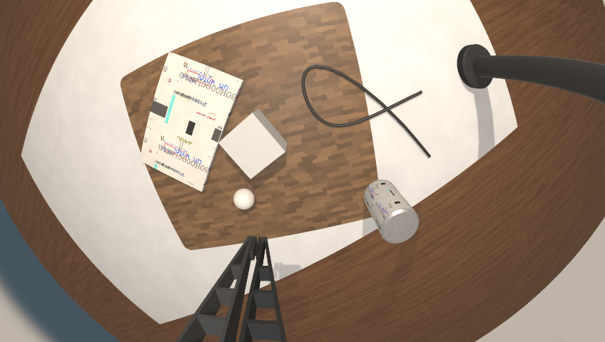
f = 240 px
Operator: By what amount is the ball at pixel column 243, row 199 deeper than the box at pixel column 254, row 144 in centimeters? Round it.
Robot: The camera's distance to the ball at pixel column 243, row 199 is greater than its distance to the box at pixel column 254, row 144 by 6 cm.
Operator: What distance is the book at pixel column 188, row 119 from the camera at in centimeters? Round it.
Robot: The range from the camera to the book at pixel column 188, row 119 is 39 cm.
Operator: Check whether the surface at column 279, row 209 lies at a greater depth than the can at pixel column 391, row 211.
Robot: yes
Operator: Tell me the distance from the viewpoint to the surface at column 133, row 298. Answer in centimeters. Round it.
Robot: The scene depth at the surface at column 133, row 298 is 60 cm.
